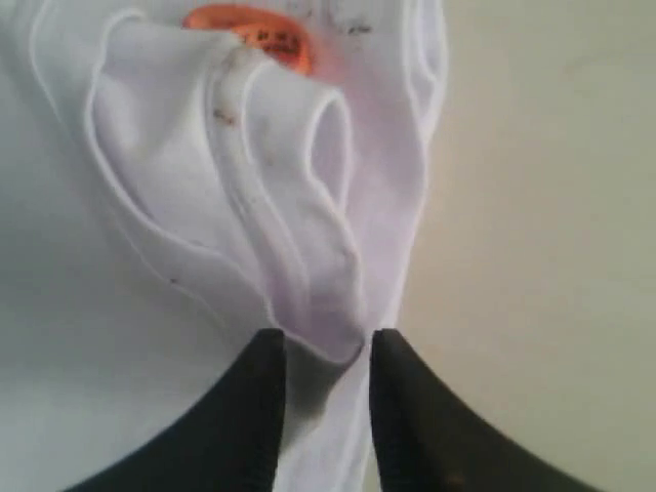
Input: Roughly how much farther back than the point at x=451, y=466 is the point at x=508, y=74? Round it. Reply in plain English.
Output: Depth difference is 0.06 meters.
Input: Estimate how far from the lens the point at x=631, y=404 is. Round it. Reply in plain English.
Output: Estimated at 0.13 meters.
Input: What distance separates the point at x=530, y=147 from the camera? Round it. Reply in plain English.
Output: 0.13 meters from the camera.
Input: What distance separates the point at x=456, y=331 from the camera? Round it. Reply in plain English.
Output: I'd estimate 0.14 meters.
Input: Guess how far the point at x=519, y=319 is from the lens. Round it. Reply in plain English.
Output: That's 0.14 meters.
